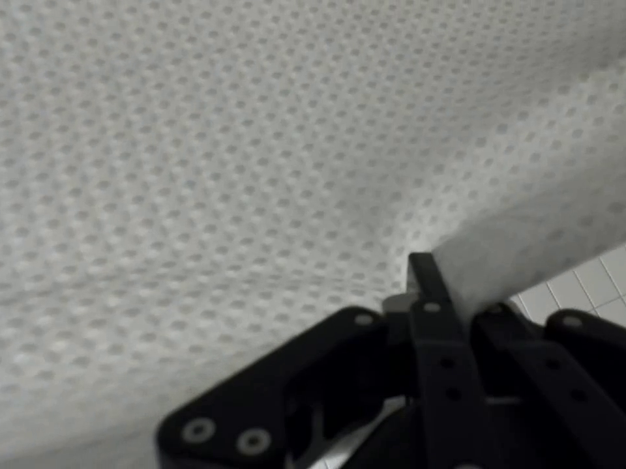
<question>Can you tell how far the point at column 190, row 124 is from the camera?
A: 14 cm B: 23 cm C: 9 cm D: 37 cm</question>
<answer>B: 23 cm</answer>
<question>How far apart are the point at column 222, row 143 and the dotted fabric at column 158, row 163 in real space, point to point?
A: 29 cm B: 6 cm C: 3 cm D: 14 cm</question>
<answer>C: 3 cm</answer>
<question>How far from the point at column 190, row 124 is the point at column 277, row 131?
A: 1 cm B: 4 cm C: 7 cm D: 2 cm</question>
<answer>B: 4 cm</answer>
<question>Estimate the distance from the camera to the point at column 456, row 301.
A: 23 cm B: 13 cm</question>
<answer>B: 13 cm</answer>
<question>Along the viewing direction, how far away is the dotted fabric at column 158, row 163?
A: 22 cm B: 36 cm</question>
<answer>A: 22 cm</answer>
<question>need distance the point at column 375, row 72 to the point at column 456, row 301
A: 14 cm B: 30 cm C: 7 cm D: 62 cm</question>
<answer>A: 14 cm</answer>
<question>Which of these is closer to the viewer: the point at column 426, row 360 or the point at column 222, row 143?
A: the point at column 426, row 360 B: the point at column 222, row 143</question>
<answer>A: the point at column 426, row 360</answer>
